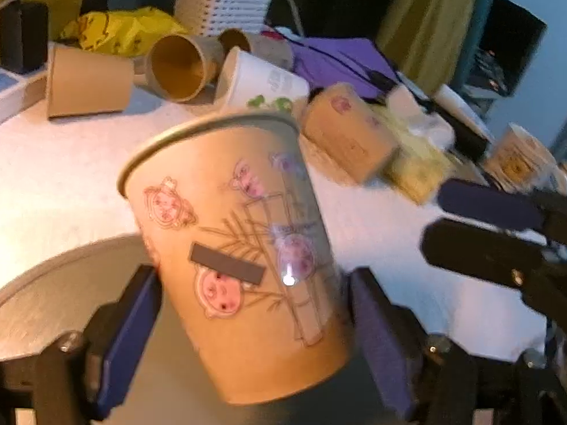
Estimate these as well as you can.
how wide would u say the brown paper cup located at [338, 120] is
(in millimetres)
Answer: 58 millimeters
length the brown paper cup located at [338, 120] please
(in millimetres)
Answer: 89 millimeters
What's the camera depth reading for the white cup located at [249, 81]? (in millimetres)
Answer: 317 millimeters
